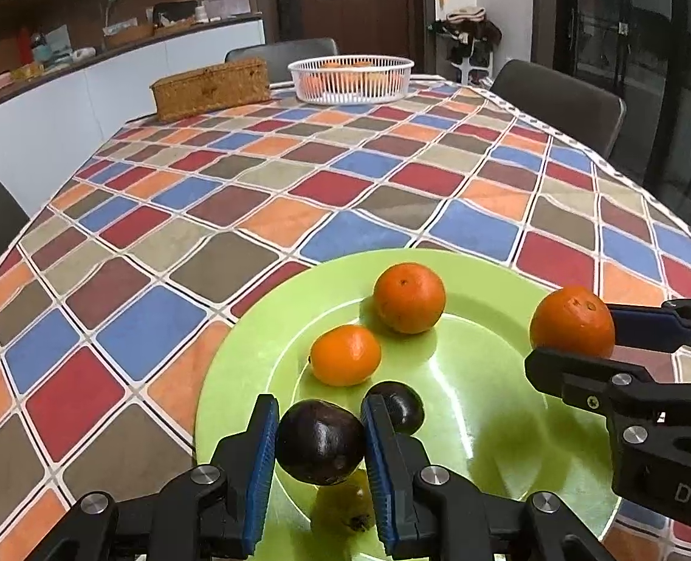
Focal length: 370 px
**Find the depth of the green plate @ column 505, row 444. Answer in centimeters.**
15.7 centimetres

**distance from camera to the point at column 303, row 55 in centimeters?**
101.8 centimetres

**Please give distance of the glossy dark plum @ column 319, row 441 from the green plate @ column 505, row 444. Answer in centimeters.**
10.9 centimetres

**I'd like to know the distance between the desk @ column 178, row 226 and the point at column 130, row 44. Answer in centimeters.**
171.5 centimetres

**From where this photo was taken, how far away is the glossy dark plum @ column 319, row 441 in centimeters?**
9.8 centimetres

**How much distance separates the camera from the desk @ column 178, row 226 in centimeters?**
33.4 centimetres

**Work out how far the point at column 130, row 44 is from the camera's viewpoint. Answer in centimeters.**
132.1 centimetres

